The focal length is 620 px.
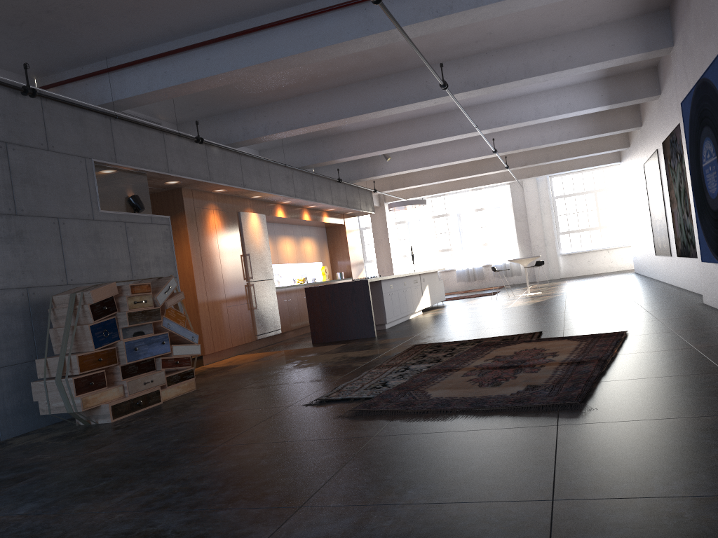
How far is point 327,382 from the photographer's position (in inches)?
243

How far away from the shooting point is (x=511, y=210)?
75.6 feet

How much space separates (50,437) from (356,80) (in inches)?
255

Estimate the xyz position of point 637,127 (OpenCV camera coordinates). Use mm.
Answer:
(5570, -3446, 13754)

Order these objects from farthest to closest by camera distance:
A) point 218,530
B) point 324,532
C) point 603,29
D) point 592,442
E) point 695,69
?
1. point 603,29
2. point 695,69
3. point 592,442
4. point 218,530
5. point 324,532

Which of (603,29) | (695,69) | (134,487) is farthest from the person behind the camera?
(603,29)

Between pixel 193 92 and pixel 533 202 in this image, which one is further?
pixel 533 202

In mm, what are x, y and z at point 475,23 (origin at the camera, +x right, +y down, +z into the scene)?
(1124, -3262, 7811)

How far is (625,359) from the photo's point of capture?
5244mm

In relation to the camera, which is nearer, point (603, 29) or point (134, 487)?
point (134, 487)

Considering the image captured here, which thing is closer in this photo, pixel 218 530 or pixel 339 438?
pixel 218 530

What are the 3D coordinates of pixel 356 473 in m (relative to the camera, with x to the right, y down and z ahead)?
(-0.15, 0.97, 3.16)

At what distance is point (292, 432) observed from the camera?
4.25 meters

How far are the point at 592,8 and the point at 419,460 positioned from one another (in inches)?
269

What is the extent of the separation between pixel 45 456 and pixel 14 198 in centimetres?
266

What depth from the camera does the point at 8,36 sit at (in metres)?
6.43

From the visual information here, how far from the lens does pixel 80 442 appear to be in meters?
4.92

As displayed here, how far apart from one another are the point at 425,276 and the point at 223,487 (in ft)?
38.4

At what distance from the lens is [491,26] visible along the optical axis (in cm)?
797

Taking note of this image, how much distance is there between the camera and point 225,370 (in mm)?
8448

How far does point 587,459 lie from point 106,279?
18.9ft

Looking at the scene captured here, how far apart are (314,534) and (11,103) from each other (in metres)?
5.58

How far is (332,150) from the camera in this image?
12.7 metres
